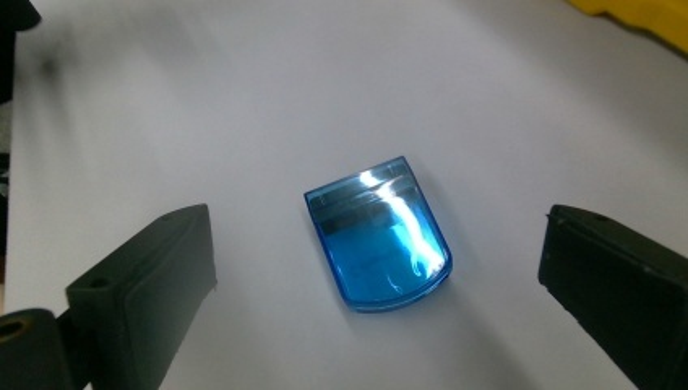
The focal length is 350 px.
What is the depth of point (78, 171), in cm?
21.8
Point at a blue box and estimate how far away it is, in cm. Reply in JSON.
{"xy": [377, 244], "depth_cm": 14.7}
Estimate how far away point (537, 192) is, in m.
0.165
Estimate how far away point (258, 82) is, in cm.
23.1
